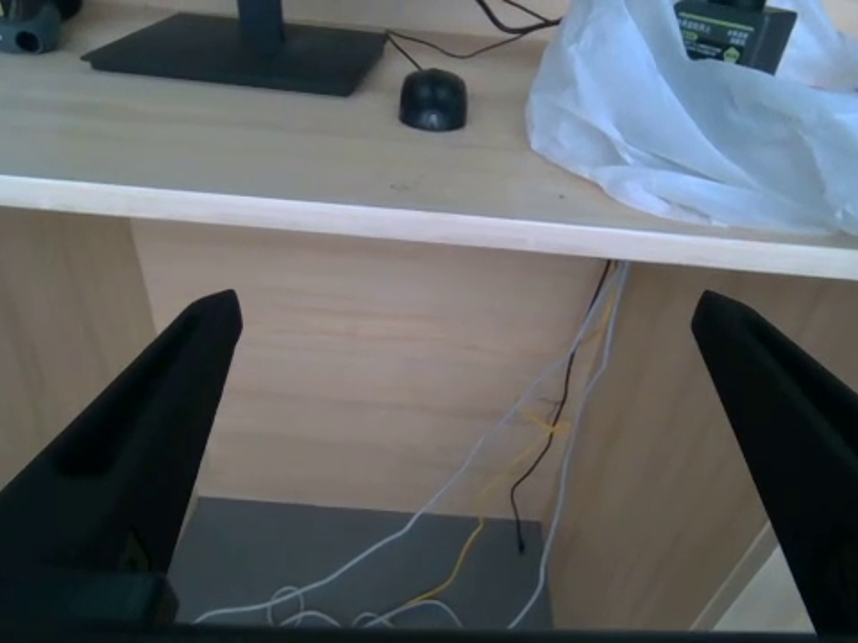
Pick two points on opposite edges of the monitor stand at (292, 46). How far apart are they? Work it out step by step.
Physical span ≈ 22.1 cm
Opposite edges: (139, 30), (379, 56)
Span in the image = √((379 − 139)² + (56 − 30)²) = 241 px
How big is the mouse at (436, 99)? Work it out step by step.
Physical span ≈ 4.7 cm
Opposite edges: (400, 96), (466, 103)
Span in the image = √((466 − 400)² + (103 − 96)²) = 66 px
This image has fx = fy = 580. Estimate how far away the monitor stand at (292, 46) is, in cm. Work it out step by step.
Distance from the camera = focal length × physical span ÷ span in the image = 580 × 22.1 ÷ 241 = 53.2 cm
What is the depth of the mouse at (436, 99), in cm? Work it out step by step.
Distance from the camera = focal length × physical span ÷ span in the image = 580 × 4.7 ÷ 66 = 41.3 cm
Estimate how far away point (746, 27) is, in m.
0.315
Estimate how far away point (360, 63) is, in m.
0.498
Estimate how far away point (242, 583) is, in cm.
106.7
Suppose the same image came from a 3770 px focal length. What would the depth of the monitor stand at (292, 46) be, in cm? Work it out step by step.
Distance from the camera = focal length × physical span ÷ span in the image = 3770 × 22.1 ÷ 241 = 345.7 cm
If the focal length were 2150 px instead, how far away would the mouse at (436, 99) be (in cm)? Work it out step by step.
Distance from the camera = focal length × physical span ÷ span in the image = 2150 × 4.7 ÷ 66 = 153.1 cm
